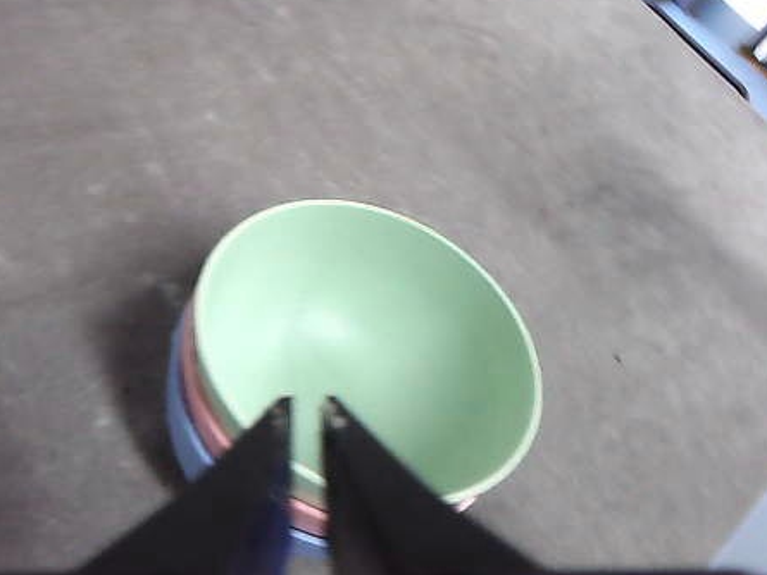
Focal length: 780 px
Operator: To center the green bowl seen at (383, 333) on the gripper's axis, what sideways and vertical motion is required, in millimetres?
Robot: 39 millimetres to the right, then 102 millimetres down
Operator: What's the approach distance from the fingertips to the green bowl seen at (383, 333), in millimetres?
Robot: about 250 millimetres
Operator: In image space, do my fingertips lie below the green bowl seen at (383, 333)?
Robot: yes
